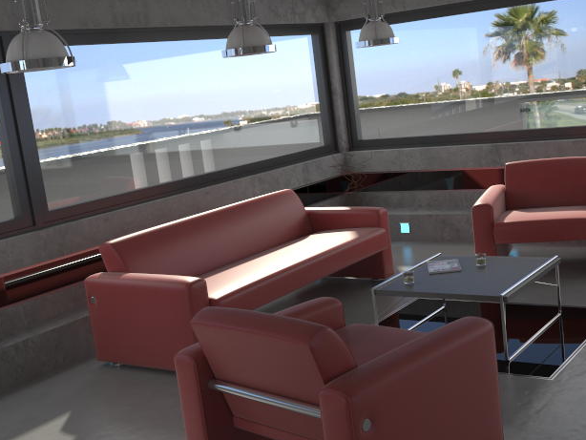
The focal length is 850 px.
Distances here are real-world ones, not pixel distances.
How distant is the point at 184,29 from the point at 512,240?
356cm

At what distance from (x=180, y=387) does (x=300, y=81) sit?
5887mm

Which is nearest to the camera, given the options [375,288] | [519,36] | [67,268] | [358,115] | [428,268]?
[375,288]

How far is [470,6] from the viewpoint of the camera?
874 cm

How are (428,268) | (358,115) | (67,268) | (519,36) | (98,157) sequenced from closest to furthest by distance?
(428,268), (67,268), (98,157), (519,36), (358,115)

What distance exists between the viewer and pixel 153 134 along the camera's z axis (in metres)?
7.68

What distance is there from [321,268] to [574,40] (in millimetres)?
3748

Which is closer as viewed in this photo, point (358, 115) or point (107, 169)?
point (107, 169)

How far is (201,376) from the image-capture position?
13.1 ft

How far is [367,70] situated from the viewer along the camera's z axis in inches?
382

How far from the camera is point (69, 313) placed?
21.8ft

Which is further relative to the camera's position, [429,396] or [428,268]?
[428,268]

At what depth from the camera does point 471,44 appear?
29.1 ft

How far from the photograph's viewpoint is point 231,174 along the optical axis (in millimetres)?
8443

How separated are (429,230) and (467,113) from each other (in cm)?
134

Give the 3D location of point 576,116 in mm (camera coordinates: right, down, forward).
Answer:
(2857, -1039, 8371)

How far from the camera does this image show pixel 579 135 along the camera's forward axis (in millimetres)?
8322

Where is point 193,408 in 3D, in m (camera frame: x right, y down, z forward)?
(-0.47, 0.90, 4.05)

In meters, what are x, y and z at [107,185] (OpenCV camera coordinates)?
(-1.56, -0.29, 7.26)

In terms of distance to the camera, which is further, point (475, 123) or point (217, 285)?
point (475, 123)

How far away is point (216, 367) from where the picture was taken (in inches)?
157

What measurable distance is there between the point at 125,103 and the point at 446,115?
361 centimetres

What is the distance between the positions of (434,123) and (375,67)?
3.17ft
